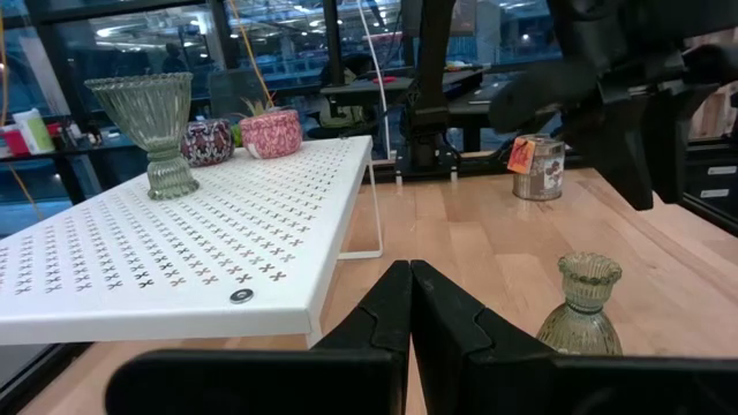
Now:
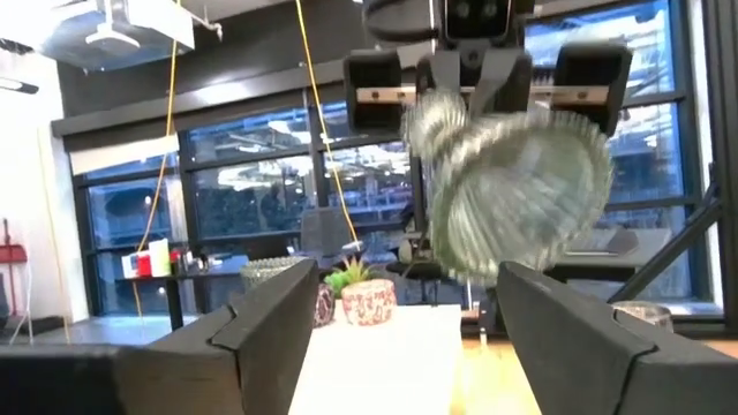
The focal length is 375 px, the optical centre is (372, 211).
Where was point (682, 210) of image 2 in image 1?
hidden
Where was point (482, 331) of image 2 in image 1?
[398, 173]
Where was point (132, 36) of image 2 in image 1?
out of view
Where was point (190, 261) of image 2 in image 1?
[78, 134]
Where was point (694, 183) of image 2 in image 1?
hidden
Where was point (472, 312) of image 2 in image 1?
[389, 160]
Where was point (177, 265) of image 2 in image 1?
[60, 140]
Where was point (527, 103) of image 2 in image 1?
out of view
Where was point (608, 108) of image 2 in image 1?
moved
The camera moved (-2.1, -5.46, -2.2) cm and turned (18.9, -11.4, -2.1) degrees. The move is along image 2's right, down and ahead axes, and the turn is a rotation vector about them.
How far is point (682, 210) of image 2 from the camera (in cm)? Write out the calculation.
Match in image 1: hidden, so can't triangulate
Depth by eye ≈ 302.1 cm
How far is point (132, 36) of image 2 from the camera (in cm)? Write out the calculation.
Match in image 1: out of view, so can't triangulate
Depth by eye ≈ 297.0 cm
